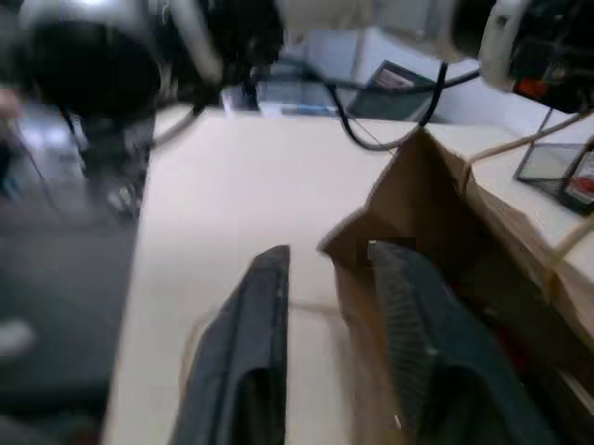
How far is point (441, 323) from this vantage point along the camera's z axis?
0.07 metres

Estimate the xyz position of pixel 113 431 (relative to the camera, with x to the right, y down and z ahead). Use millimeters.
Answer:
(-97, 114, 197)

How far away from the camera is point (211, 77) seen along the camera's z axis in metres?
0.21

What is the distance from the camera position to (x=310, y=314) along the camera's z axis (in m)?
0.27

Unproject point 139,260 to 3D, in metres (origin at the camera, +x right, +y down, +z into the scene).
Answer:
(-0.128, 0.032, 0.306)

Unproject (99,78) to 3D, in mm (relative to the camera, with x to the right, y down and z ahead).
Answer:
(-100, -75, 188)

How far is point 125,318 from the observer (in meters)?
0.26

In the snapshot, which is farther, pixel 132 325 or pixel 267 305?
pixel 132 325

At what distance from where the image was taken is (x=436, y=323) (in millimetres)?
64

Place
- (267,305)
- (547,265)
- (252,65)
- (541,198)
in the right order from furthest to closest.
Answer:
1. (541,198)
2. (252,65)
3. (547,265)
4. (267,305)

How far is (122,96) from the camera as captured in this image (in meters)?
0.20

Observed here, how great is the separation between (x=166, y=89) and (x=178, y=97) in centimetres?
1.1

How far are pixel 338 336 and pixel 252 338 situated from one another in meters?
0.21

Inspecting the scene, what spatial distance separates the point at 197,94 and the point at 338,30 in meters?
0.09

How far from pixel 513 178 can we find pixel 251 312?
662 mm

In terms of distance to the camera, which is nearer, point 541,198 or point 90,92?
point 90,92

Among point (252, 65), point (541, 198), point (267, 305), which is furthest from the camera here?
point (541, 198)

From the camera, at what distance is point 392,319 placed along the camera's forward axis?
7.8 cm

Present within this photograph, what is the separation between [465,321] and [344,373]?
19.4cm

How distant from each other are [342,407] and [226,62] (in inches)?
8.67

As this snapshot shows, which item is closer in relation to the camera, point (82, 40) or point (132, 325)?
point (82, 40)

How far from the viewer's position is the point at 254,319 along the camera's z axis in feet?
0.22

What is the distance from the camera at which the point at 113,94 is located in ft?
0.64
